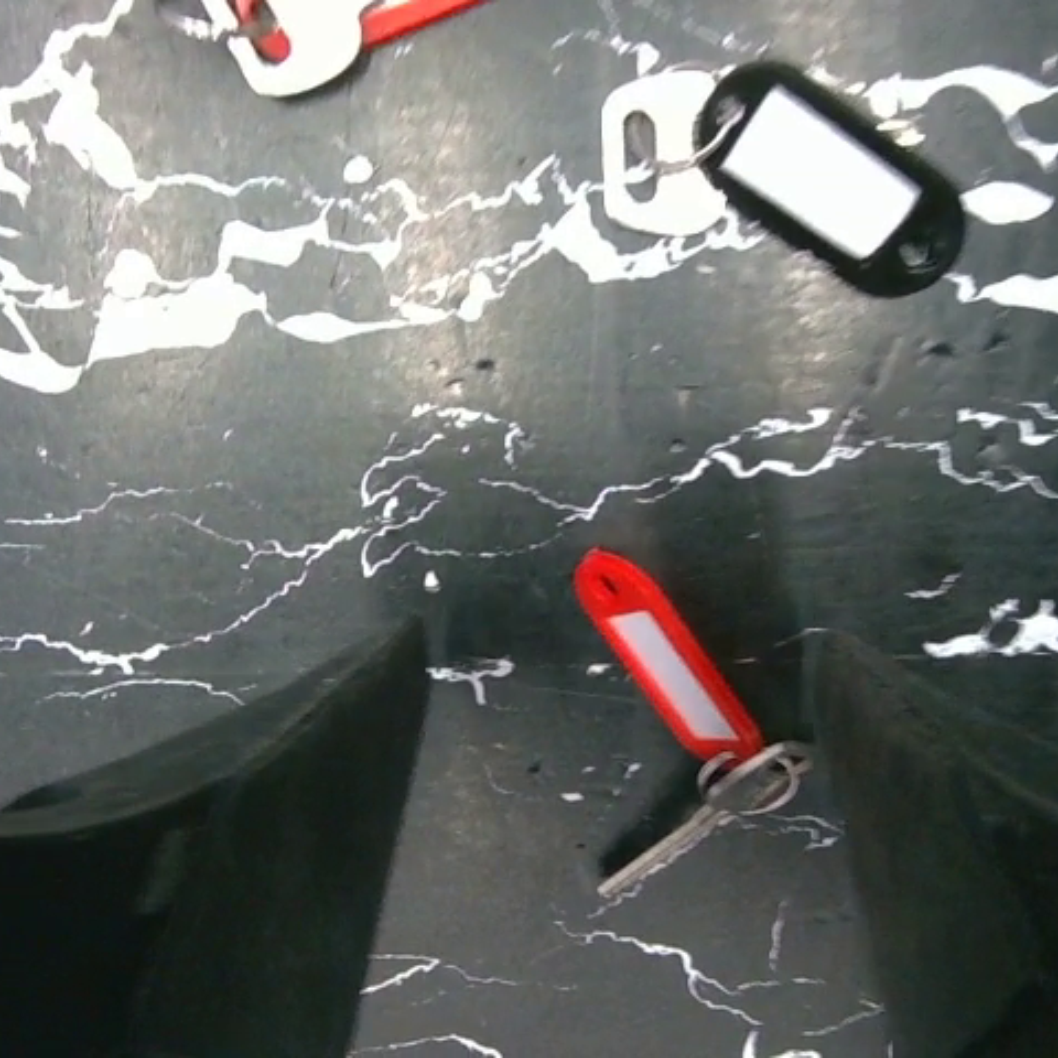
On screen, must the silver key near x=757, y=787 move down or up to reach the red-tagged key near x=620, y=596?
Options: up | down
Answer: up
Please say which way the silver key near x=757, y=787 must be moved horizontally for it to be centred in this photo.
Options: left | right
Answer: left
